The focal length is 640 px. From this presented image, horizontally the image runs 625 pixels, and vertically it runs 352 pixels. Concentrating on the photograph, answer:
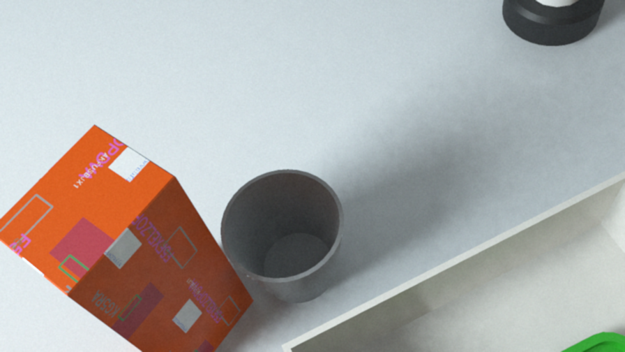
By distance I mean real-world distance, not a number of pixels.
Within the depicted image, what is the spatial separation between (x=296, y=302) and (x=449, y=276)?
124mm

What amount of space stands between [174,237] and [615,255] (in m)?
0.33

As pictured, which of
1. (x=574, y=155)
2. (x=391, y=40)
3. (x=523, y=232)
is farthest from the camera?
(x=391, y=40)

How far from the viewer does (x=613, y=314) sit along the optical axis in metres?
0.46

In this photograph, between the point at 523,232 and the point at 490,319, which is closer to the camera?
the point at 523,232

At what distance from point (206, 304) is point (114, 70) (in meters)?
0.31

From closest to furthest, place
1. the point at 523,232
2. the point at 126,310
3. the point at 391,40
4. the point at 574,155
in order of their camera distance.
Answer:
1. the point at 126,310
2. the point at 523,232
3. the point at 574,155
4. the point at 391,40

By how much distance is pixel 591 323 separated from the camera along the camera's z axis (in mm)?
457

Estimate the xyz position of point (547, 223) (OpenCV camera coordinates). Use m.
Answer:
(0.159, 0.032, 0.434)

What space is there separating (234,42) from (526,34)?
27.8cm

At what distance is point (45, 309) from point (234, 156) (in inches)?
7.88

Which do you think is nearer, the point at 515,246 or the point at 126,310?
the point at 126,310

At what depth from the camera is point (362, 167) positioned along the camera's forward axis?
1.805 ft

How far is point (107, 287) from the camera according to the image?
33.3cm

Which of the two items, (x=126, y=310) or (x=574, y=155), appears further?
(x=574, y=155)

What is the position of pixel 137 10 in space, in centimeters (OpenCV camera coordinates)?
(-18.7, -17.7, 68.5)

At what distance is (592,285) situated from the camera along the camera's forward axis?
470 millimetres

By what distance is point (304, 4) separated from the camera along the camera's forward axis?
2.154ft

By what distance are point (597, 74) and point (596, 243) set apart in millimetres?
165

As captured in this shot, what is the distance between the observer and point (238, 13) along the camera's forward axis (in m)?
0.66

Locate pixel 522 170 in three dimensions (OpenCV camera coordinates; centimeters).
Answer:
(17.3, -0.5, 52.8)

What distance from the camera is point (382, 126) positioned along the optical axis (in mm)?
568

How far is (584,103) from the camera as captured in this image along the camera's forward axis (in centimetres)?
55.2
